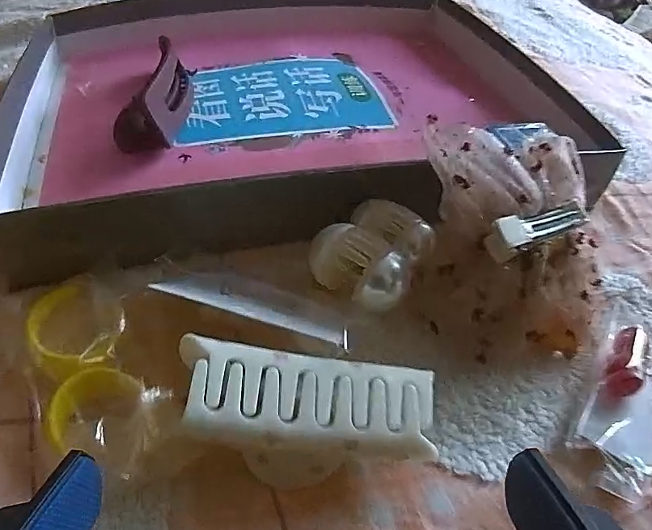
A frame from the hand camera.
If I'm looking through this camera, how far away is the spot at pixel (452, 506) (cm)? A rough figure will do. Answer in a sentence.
Relative to the camera, the spot at pixel (452, 506) sits at a depth of 14 cm.
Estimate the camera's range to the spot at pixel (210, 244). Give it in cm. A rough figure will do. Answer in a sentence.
The distance from the camera to the spot at pixel (210, 244) is 19 cm.
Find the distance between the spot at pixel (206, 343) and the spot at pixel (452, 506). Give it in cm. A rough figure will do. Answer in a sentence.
A string stretched from the spot at pixel (206, 343) to the spot at pixel (452, 506) would measure 9 cm.
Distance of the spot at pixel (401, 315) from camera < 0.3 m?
yes
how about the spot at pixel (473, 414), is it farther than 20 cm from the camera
no
